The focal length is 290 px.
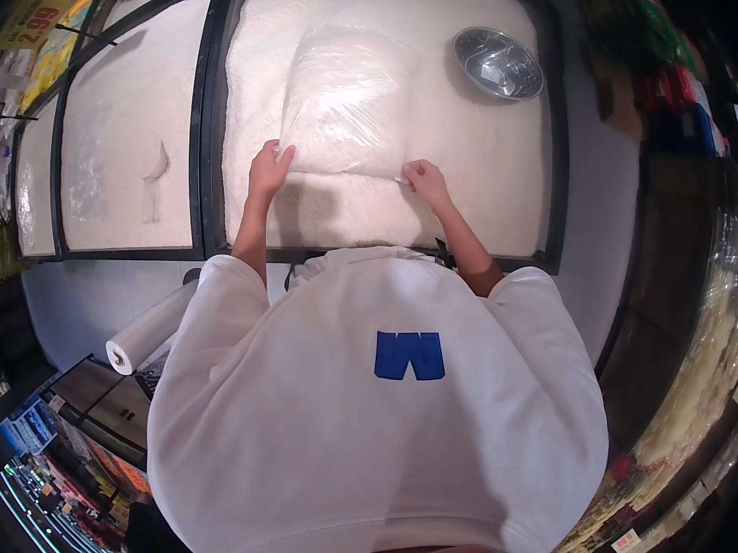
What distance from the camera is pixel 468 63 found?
475 millimetres

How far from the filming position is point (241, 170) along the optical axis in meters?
0.525

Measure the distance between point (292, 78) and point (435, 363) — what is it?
53.4 centimetres

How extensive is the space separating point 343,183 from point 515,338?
429 millimetres

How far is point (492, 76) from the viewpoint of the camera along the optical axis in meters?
0.477

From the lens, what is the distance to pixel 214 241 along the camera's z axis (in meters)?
0.541

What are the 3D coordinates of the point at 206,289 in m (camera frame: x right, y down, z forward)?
(-0.160, 0.013, 0.249)

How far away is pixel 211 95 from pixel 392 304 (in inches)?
22.15

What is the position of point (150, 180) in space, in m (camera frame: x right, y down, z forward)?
(-0.535, -0.243, 0.518)

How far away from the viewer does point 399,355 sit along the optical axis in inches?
8.24

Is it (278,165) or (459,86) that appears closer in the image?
(278,165)

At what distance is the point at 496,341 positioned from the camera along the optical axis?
0.229m

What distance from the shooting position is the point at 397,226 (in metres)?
0.603

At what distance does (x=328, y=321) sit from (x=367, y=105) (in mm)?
407

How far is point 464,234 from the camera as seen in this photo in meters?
0.436

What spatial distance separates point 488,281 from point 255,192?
39.0 cm

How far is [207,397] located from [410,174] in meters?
0.483

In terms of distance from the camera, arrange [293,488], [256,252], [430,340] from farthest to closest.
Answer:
[256,252], [430,340], [293,488]

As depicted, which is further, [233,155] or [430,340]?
[233,155]

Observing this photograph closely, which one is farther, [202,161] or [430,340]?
[202,161]

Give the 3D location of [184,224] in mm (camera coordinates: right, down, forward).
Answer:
(-436, -128, 566)

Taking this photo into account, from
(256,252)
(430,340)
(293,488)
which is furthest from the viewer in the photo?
(256,252)

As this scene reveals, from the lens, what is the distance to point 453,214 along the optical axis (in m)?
0.454
